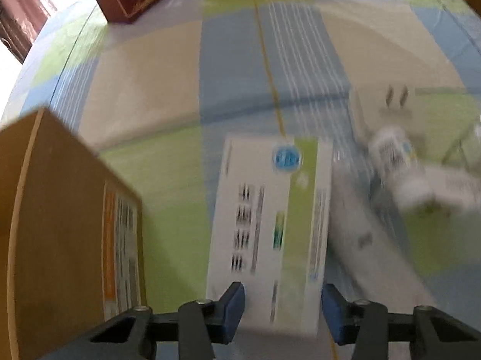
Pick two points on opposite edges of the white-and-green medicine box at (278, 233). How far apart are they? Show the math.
True size: about 5.8 cm
Edges: (212, 227), (327, 239)
Apparent size = sqrt((327 - 212)^2 + (239 - 227)^2) = 116 px
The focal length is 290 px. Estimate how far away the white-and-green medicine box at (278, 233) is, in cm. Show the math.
Depth = focal length * true size / apparent size = 290 * 5.8 / 116 = 14.5 cm
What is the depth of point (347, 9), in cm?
28.6
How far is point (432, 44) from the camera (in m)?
0.271
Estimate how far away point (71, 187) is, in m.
0.121
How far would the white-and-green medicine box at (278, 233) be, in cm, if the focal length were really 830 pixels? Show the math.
Depth = focal length * true size / apparent size = 830 * 5.8 / 116 = 41.5 cm
